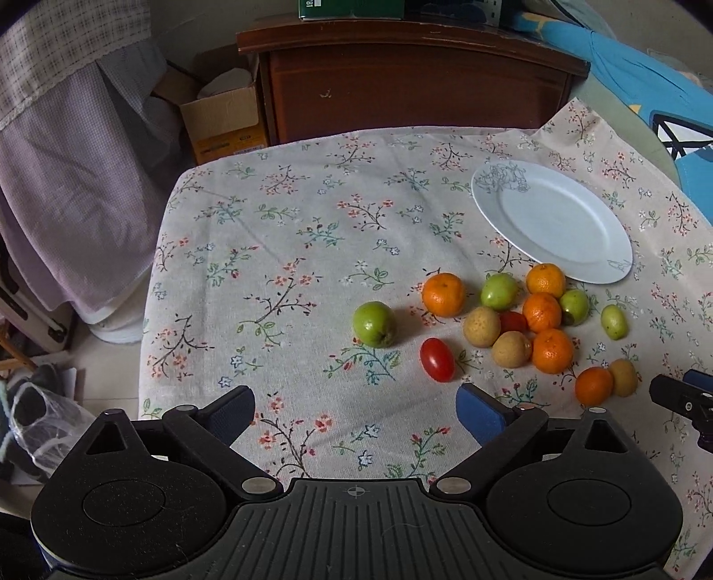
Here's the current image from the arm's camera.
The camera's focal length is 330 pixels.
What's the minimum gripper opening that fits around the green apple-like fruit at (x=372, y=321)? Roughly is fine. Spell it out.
twenty-eight millimetres
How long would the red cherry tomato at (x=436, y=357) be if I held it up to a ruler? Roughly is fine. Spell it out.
thirty-one millimetres
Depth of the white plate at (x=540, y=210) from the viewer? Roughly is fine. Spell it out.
three hundred nineteen millimetres
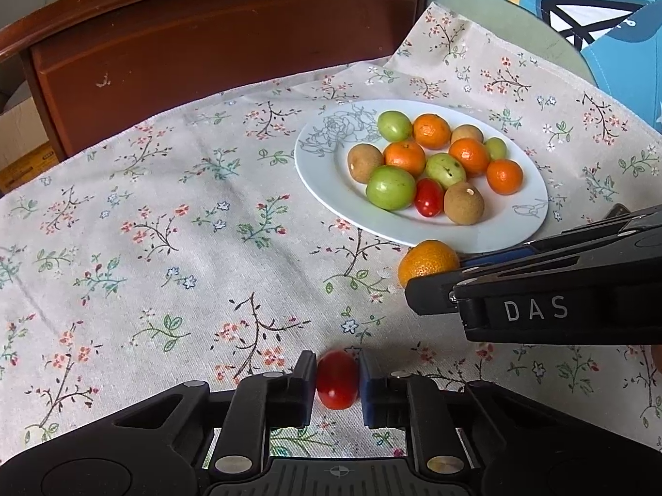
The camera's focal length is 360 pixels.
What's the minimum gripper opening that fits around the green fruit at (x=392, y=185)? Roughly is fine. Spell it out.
thirty-one millimetres
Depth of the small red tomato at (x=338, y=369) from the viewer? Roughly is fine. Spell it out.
one hundred forty-four millimetres
